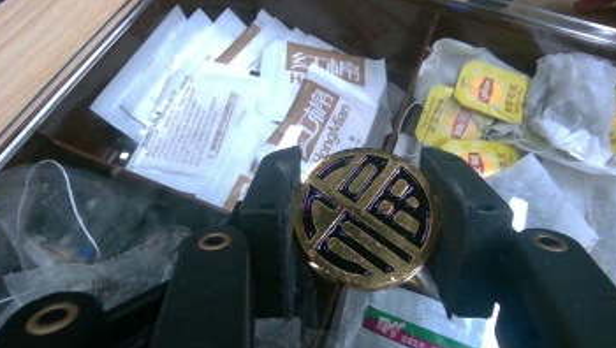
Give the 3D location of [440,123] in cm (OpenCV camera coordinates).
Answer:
(6.2, -2.3, 17.4)

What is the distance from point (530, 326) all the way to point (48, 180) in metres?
0.15

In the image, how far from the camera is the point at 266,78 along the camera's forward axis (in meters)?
0.19

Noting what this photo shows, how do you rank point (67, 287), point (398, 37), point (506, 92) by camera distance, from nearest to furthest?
point (67, 287)
point (506, 92)
point (398, 37)

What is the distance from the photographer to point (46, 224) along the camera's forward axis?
13.8 cm

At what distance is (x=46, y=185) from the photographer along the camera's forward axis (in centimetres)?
14.1

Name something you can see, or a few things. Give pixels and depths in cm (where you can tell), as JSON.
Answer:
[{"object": "round gold-and-black medallion", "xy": [365, 217]}, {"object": "sachets", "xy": [215, 122], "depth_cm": 17.5}]

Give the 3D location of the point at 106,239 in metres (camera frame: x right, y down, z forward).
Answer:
(-0.073, 0.024, 0.141)

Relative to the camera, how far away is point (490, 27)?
0.17m

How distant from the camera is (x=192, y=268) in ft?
0.21

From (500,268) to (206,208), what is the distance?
3.91 inches

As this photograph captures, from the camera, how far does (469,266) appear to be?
7.4cm

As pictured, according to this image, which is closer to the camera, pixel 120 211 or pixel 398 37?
pixel 120 211

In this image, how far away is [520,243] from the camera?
0.07m

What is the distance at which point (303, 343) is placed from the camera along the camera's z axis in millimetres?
111

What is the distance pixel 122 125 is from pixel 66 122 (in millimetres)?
24

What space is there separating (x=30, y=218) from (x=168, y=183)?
4.8 cm

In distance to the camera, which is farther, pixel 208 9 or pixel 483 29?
pixel 208 9
